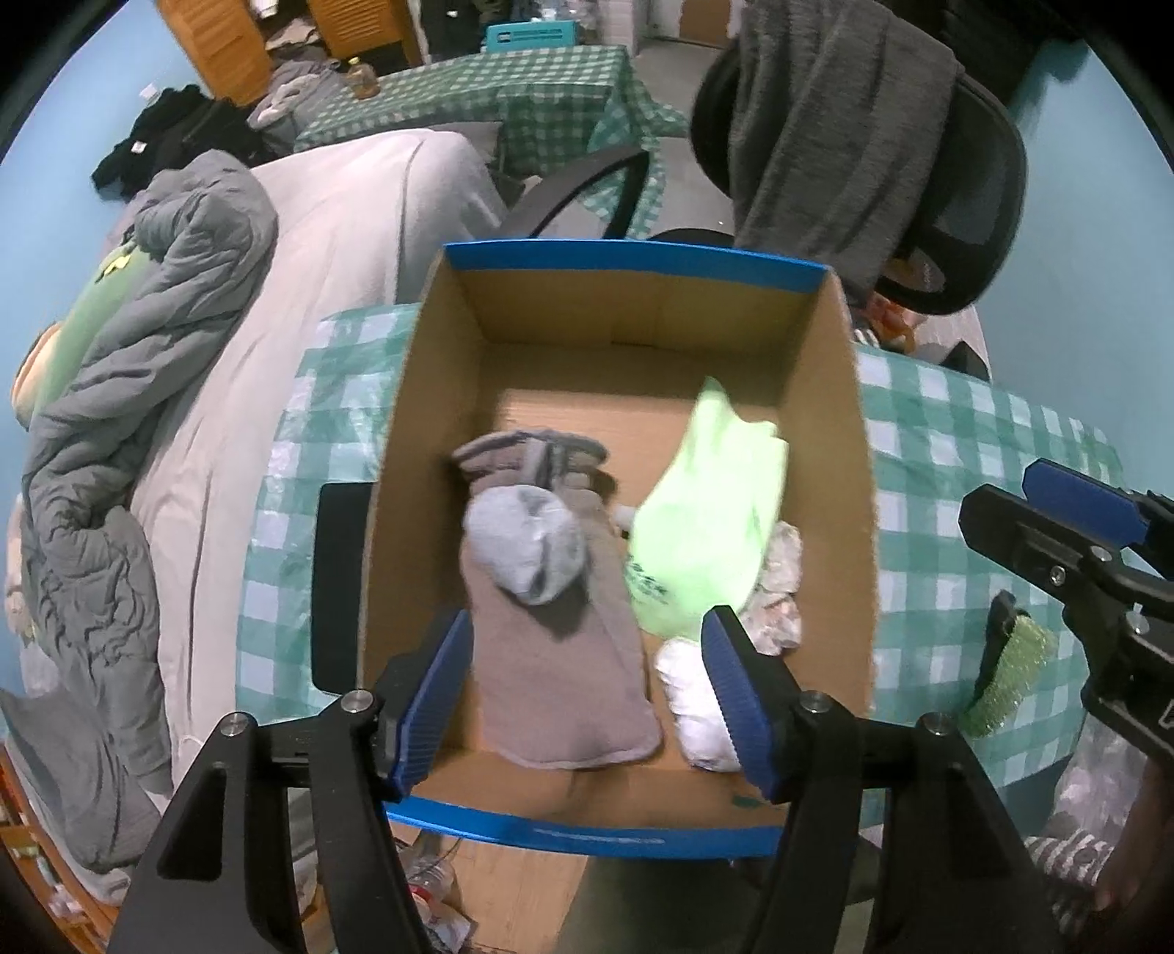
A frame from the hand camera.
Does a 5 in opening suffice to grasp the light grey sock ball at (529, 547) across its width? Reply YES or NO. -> YES
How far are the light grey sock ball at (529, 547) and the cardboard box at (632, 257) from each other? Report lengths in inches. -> about 6.5 in
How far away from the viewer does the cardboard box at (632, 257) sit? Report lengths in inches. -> about 8.7 in
